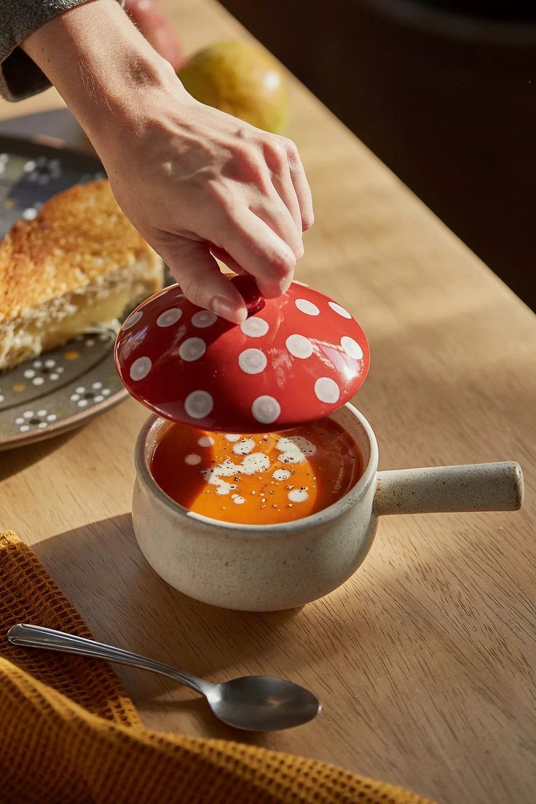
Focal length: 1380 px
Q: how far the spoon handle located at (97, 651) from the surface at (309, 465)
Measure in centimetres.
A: 14.8 centimetres
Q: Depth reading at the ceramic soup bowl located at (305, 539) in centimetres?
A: 67.7 centimetres
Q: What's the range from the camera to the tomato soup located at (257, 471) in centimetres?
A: 73.2 centimetres
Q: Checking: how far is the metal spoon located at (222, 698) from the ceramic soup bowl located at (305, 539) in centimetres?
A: 8.8 centimetres
